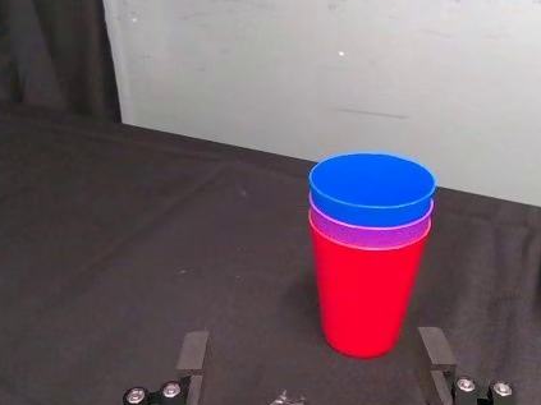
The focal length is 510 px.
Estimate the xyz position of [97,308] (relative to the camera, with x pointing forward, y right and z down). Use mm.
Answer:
(330, -112, 69)

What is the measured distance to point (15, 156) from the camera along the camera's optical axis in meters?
0.551

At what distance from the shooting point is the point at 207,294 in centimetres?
34.0

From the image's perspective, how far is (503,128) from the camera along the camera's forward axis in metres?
0.691

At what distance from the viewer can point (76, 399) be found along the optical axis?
0.267 meters

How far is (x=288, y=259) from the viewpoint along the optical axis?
1.221ft

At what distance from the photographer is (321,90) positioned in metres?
0.795

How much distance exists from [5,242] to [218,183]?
0.608ft

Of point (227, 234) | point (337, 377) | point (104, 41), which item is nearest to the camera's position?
point (337, 377)

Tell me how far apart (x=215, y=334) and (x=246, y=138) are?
2.073ft

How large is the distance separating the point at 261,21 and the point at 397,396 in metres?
0.661

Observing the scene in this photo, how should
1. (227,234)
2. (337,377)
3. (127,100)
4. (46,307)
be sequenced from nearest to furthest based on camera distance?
(337,377) < (46,307) < (227,234) < (127,100)

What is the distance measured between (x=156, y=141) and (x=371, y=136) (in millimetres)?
360

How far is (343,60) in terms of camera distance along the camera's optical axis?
29.81 inches

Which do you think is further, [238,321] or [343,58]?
[343,58]

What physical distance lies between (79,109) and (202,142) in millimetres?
481

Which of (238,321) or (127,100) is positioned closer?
(238,321)

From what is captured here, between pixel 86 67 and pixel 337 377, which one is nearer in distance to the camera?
pixel 337 377

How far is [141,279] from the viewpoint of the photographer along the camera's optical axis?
0.356 meters

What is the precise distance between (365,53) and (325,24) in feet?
0.242

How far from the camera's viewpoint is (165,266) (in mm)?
369

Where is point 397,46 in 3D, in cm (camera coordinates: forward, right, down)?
(71.1, 18.1, -22.3)

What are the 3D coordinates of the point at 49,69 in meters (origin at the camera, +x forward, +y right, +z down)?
(0.899, -0.395, -0.238)
